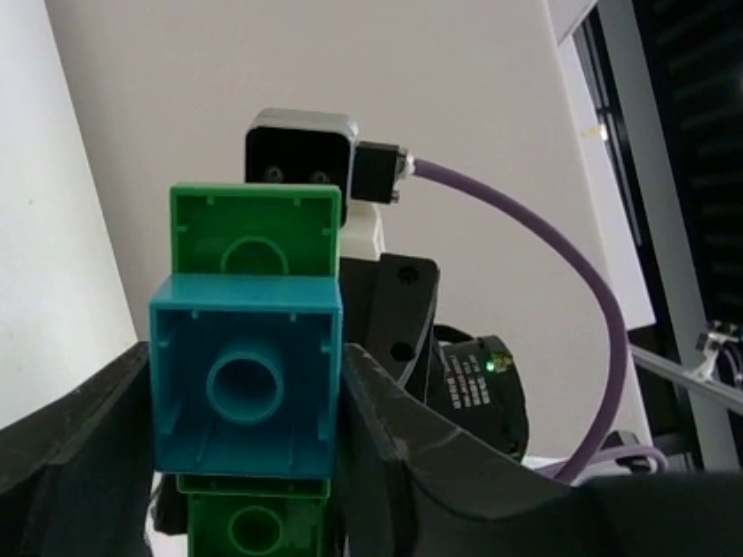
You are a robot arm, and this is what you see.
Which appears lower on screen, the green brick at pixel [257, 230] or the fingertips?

the fingertips

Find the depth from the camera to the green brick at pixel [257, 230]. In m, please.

0.14 metres

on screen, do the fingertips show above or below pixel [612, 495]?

above

